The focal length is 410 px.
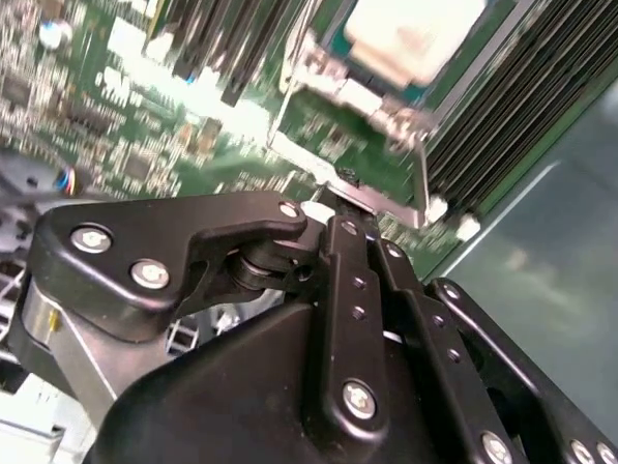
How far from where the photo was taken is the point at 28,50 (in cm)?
17.1

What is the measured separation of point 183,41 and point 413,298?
0.132 meters

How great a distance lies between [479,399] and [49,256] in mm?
78

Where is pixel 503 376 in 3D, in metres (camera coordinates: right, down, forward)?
(0.048, 0.036, 0.101)

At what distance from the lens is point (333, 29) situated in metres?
0.162

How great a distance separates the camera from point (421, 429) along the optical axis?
7.2cm

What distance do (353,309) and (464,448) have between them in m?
0.031

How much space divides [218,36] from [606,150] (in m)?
0.163

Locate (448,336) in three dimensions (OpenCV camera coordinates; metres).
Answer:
(0.031, 0.023, 0.091)

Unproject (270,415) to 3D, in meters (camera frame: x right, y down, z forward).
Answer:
(-0.006, 0.027, 0.061)

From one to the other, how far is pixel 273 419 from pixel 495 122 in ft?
0.554

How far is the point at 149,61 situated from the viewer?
0.173 meters

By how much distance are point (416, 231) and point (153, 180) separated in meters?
0.136

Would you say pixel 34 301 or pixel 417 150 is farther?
pixel 417 150

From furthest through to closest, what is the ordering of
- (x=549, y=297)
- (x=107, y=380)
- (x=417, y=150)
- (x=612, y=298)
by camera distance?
(x=417, y=150), (x=549, y=297), (x=612, y=298), (x=107, y=380)

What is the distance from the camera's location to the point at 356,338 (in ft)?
0.247

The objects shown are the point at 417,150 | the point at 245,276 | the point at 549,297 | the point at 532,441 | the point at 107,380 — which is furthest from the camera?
the point at 417,150

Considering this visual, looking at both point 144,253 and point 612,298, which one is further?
point 612,298

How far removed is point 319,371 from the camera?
0.216 ft

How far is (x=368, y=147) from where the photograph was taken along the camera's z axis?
19.2 centimetres

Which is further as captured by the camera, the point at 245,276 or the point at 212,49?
the point at 212,49

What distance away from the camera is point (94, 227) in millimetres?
74

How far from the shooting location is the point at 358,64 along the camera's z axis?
16.8 cm
